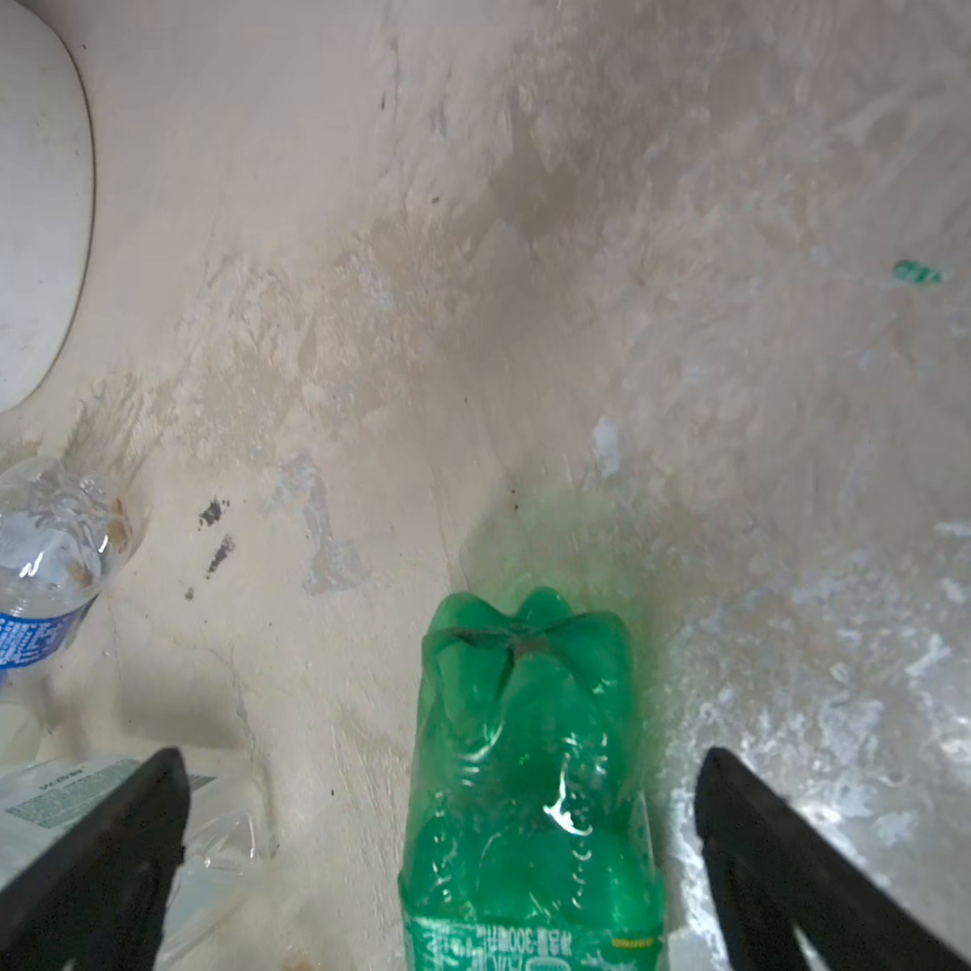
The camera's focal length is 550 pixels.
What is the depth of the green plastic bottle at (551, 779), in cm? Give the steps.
Physical size ≈ 5.8 cm
Endpoints: (413, 779), (641, 779)
Size in the image = 641 − 413 = 228 px
Depth = focal length × physical size / size in the image = 550 × 5.8 / 228 = 14.0 cm
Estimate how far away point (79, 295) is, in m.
0.294
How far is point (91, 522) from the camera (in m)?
0.247
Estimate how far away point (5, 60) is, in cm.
25.2
